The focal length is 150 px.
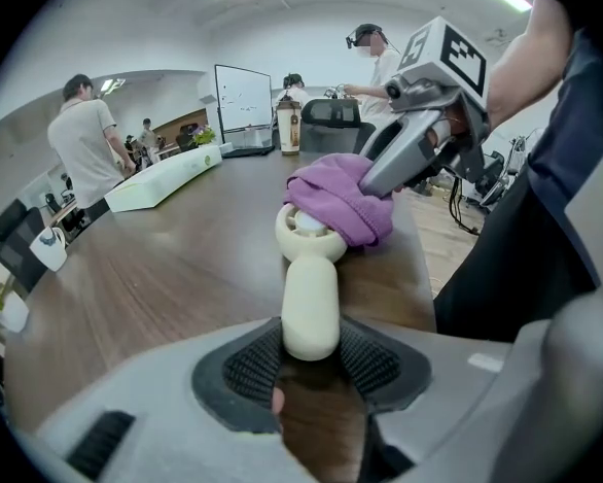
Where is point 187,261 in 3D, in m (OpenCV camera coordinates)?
(-0.134, 0.023, 0.161)

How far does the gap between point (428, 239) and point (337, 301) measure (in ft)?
5.67

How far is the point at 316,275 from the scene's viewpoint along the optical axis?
106 millimetres

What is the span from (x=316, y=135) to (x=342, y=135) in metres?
0.16

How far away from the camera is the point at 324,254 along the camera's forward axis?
0.397ft

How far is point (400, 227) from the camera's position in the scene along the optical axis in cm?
20.4

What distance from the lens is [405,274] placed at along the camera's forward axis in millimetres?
143

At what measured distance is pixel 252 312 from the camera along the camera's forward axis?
0.393 ft

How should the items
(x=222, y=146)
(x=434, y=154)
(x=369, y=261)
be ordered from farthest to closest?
(x=222, y=146), (x=369, y=261), (x=434, y=154)

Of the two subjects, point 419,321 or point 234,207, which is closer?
point 419,321

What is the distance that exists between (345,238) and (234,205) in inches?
8.09

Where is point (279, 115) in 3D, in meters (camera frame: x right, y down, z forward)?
(-0.079, -0.429, 0.446)

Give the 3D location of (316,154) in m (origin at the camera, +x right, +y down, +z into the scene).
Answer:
(0.054, -0.328, 0.543)

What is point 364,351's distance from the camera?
0.07 meters

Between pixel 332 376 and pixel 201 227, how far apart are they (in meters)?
0.24

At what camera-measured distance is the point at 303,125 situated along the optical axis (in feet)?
2.74

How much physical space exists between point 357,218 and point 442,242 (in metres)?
1.79

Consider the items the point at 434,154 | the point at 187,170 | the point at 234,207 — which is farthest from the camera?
the point at 187,170

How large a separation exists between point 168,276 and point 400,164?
0.26m

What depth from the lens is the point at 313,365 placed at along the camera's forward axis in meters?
0.09

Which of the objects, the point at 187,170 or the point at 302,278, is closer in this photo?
the point at 302,278

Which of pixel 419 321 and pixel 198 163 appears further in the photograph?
pixel 198 163

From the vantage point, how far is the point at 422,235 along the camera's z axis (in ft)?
4.41
